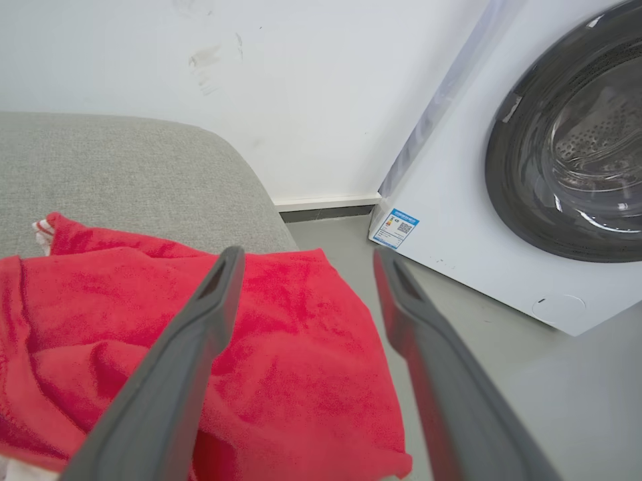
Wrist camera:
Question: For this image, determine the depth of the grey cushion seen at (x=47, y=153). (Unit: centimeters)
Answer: The grey cushion seen at (x=47, y=153) sits about 25.5 centimeters away.

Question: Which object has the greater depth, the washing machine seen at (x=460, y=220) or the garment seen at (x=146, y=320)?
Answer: I'd go with the washing machine.

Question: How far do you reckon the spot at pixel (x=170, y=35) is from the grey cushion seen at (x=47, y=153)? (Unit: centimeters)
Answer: That's roughly 25.8 centimeters.

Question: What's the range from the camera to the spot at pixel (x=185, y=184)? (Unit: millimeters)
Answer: Approximately 291 millimeters.

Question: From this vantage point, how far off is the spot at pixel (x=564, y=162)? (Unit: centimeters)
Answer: Roughly 56.5 centimeters.

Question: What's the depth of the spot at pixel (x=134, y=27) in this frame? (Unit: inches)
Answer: Roughly 15.3 inches.

